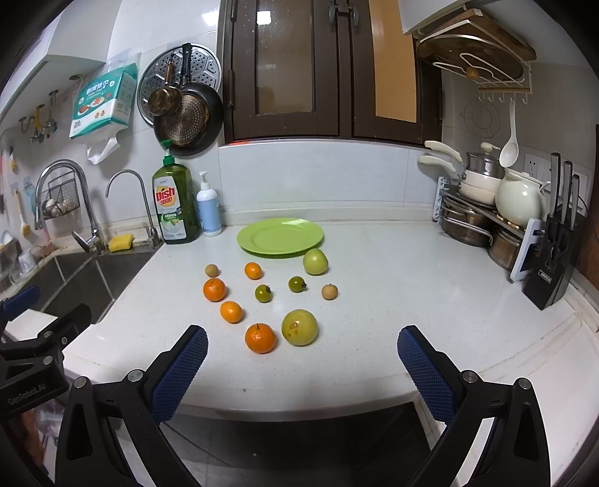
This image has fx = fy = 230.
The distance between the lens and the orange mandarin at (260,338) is 27.7 cm.
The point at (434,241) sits 59.2 cm from the camera.
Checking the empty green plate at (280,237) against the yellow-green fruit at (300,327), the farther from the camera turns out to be the empty green plate.
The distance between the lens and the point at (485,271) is 44.7 cm.
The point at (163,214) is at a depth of 54.3 cm.
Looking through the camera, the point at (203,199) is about 57.1 cm away.
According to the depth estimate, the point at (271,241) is 58.3 cm from the camera.
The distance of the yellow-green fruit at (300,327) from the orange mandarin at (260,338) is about 5.3 cm.
